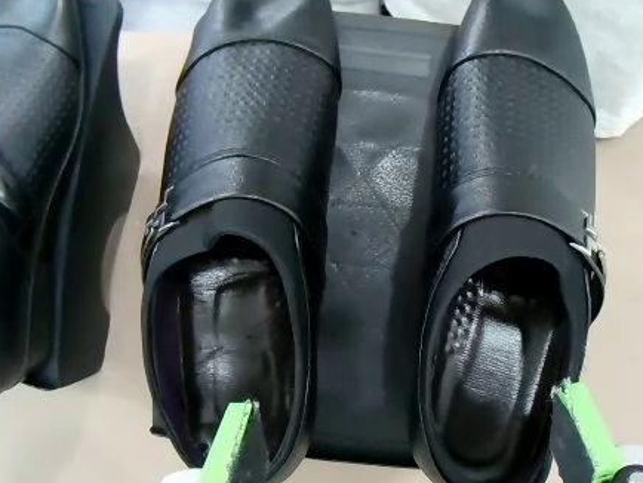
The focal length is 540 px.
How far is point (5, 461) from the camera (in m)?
0.314
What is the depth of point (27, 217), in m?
0.235
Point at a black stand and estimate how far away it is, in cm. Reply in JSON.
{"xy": [98, 191], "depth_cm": 30.5}
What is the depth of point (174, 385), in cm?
22.9
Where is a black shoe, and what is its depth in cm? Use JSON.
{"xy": [236, 231], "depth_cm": 18.7}
